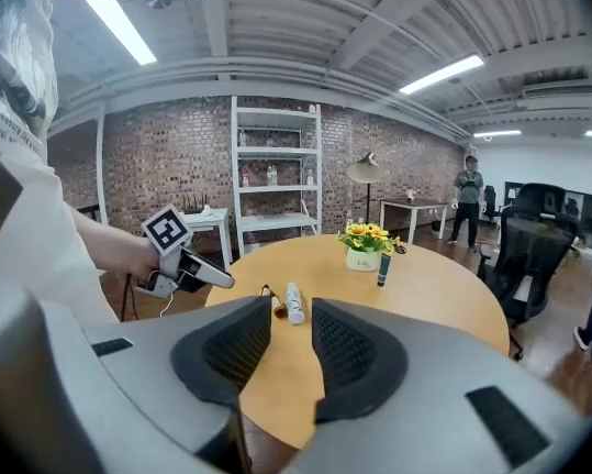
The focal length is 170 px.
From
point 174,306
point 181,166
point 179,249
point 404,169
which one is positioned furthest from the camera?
point 404,169

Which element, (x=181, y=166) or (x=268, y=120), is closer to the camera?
(x=268, y=120)

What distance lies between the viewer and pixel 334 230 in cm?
287.9

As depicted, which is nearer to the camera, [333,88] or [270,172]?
[270,172]

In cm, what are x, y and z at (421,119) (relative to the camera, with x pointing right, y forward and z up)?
(292.6, 269.1, 260.9)

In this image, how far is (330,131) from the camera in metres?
2.333

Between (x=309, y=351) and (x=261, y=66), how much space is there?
267.9cm

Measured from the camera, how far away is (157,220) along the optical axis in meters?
0.229

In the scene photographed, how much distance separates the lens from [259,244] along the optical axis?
8.100ft

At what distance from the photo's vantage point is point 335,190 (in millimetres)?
2668

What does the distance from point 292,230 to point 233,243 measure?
953mm

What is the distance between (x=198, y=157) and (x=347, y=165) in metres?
2.360

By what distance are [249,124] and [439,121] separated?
413.0 centimetres

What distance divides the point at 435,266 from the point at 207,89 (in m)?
3.076

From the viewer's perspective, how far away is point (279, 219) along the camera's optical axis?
2.177m

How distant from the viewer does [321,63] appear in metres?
1.729

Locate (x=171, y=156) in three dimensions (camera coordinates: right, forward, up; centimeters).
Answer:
(-175.8, 183.2, 107.7)

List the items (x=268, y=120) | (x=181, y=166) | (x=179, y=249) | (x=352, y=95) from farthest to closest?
(x=352, y=95) → (x=181, y=166) → (x=268, y=120) → (x=179, y=249)

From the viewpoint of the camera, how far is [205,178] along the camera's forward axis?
2071 millimetres

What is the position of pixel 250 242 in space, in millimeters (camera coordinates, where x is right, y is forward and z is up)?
(-695, 2523, -92)

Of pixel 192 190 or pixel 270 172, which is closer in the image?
pixel 270 172

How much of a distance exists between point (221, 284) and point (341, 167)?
2.739 metres

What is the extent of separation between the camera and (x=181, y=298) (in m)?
1.536
